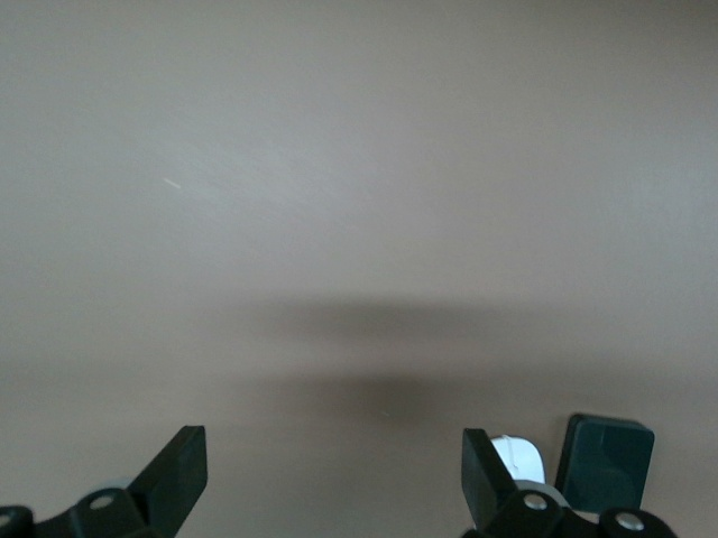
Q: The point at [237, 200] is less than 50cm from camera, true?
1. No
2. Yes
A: 2.
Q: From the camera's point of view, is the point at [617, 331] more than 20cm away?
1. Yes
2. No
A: 1.
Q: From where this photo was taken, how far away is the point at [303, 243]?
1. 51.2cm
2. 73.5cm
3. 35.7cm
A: 3.
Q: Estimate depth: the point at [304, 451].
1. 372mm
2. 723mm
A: 1.
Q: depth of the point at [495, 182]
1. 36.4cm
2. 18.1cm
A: 1.
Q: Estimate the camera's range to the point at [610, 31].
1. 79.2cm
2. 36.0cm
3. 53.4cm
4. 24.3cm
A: 2.
